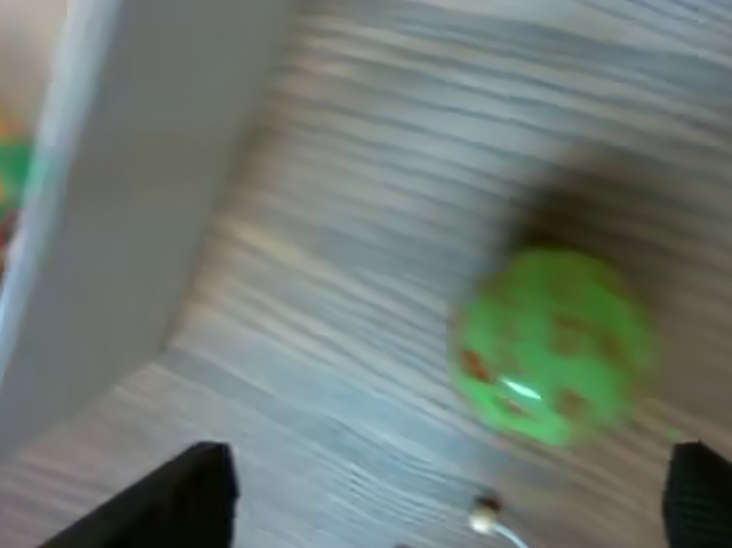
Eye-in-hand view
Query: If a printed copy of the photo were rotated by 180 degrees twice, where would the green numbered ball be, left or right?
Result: right
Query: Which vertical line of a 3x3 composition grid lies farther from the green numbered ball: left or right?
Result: left
